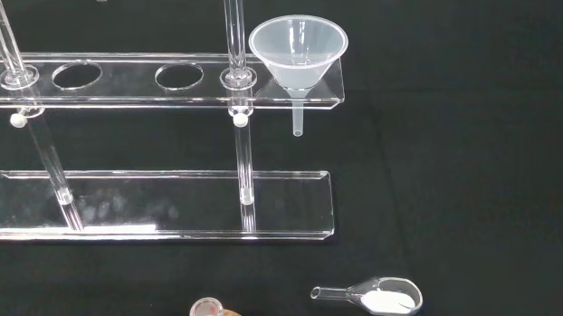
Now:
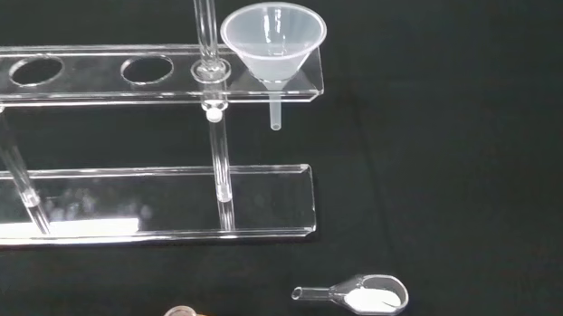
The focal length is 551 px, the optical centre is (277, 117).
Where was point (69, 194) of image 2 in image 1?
[100, 193]
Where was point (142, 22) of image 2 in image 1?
[169, 32]
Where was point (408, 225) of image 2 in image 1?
[424, 230]
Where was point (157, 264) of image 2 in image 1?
[182, 262]
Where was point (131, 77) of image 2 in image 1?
[164, 83]
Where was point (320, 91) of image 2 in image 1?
[341, 100]
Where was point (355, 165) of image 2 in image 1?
[372, 172]
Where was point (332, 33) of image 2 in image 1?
[353, 45]
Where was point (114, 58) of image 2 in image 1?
[148, 65]
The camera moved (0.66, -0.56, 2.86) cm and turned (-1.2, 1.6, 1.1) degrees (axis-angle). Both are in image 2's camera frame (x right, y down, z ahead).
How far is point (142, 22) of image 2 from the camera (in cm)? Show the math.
In image 1: (169, 32)
Lens distortion: small
With the camera's turn undone = (169, 32) rotated by (1.2, -1.6, -1.1) degrees = (151, 22)
Parallax in x = 151 - 142 = 9 px, too small to triangulate
Estimated depth: about 89.5 cm
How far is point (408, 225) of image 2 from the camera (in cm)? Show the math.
In image 1: (424, 230)
Lens distortion: small
With the camera's turn undone = (424, 230) rotated by (1.2, -1.6, -1.1) degrees = (409, 215)
Parallax in y = 215 - 225 = -10 px
Pixels from centre = 215 - 117 = 98 px
Depth = (focal length * move down - pixels from centre * move ahead) / parallax = (551 * (-0.56) - 98 * 2.86) / (-10) = (-308.56 - 280.28) / (-10) = -588.84 / (-10) = 58.9 cm
